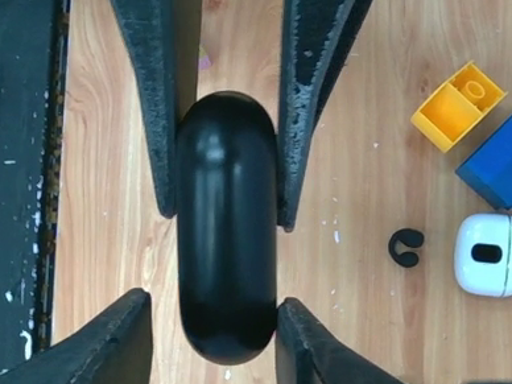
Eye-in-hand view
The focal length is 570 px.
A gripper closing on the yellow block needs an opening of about 3.2 centimeters.
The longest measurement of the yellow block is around 5.6 centimeters.
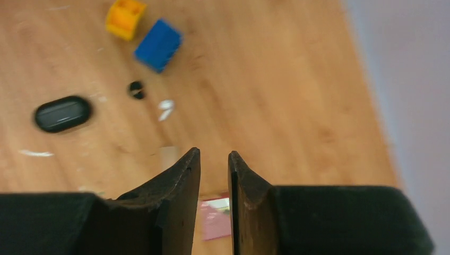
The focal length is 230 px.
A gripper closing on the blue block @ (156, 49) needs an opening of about 4.4 centimeters.
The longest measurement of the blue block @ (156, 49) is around 6.6 centimeters.
